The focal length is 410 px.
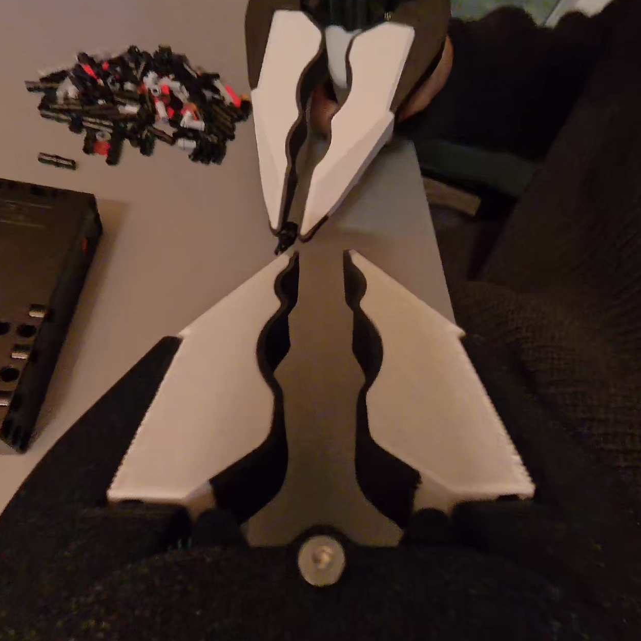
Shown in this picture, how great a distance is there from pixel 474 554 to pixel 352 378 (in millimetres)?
143

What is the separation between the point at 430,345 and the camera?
0.09 metres

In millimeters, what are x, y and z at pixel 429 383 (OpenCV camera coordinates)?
(22, 12, 84)

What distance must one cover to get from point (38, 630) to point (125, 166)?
0.23m

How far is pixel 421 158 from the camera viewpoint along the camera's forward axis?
40.5cm

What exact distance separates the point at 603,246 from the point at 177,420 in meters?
0.23

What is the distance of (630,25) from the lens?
8.53 inches

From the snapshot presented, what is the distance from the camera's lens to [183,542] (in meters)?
0.07

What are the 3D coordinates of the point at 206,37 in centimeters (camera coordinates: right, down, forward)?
(-8.7, -21.9, 30.4)

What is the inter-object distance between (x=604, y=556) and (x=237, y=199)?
220 millimetres

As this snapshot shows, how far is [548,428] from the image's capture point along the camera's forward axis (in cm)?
7.5

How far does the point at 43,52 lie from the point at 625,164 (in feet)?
1.12

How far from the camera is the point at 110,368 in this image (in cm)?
17.0

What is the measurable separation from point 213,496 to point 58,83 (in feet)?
0.91

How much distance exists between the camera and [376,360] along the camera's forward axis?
0.322ft

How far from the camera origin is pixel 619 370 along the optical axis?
0.18 meters

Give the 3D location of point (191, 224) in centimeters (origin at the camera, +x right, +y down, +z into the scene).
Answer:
(-6.8, -5.2, 21.6)

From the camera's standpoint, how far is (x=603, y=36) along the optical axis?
27.4 cm
